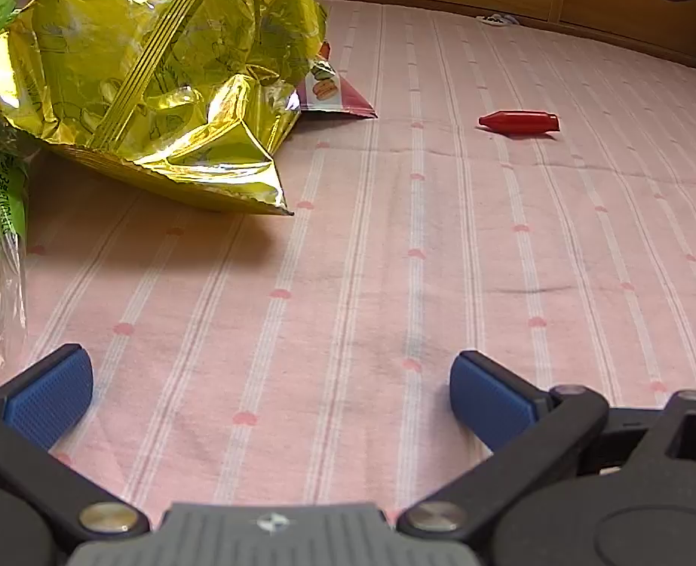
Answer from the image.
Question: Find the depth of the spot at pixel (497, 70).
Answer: It's roughly 13.9 in from the lens.

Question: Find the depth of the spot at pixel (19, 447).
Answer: It's roughly 2.6 in from the lens.

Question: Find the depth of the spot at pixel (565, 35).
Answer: It's roughly 17.8 in from the lens.

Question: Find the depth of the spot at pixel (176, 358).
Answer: It's roughly 6.2 in from the lens.

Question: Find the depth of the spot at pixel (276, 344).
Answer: It's roughly 6.5 in from the lens.

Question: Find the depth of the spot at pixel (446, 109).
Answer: It's roughly 11.6 in from the lens.

